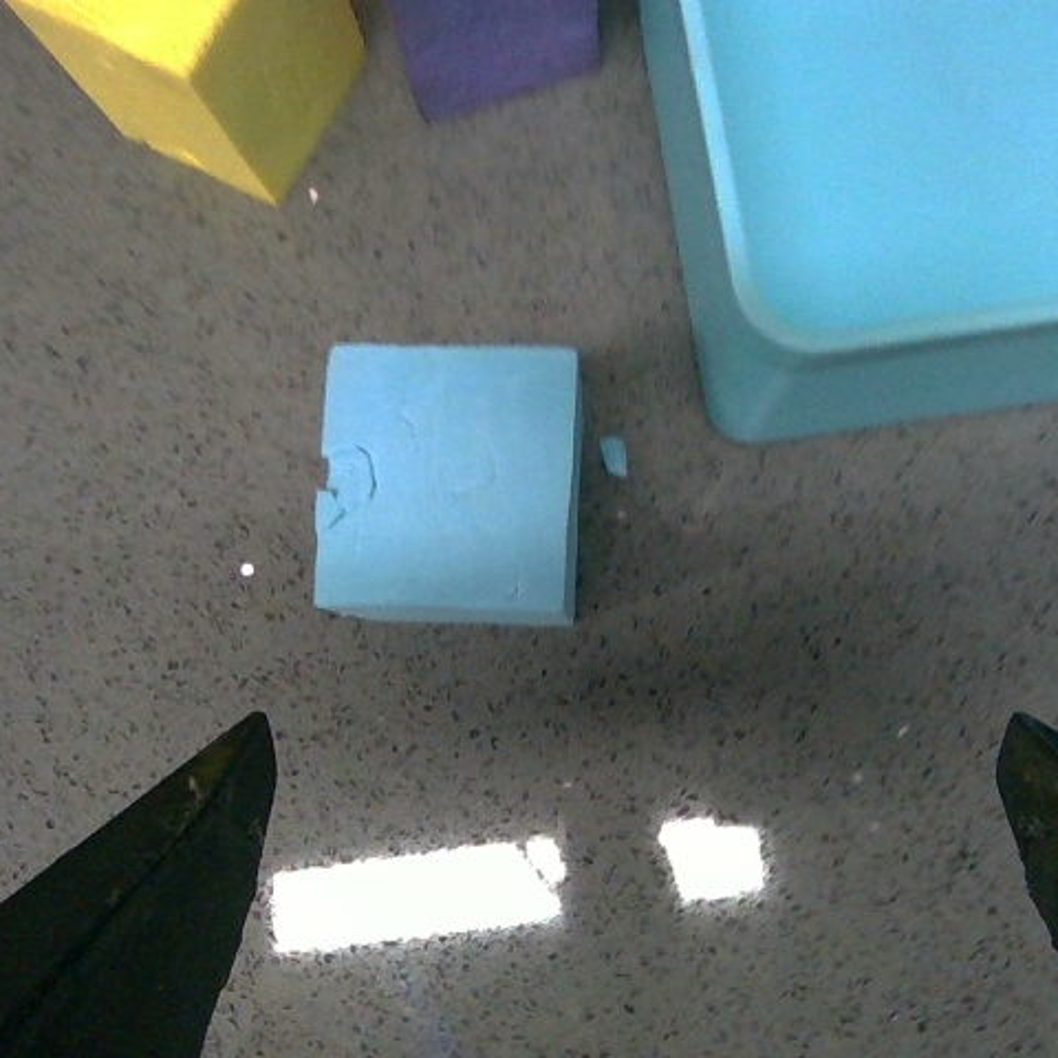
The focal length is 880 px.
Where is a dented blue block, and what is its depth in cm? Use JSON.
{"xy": [450, 441], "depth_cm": 20.2}
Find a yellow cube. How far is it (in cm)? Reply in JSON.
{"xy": [230, 87], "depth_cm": 22.8}
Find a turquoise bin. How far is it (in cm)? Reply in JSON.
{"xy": [951, 208], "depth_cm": 26.1}
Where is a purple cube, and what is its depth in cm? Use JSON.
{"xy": [474, 54], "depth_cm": 25.1}
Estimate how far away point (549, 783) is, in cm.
24.4
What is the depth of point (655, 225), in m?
0.266
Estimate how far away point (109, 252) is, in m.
0.274
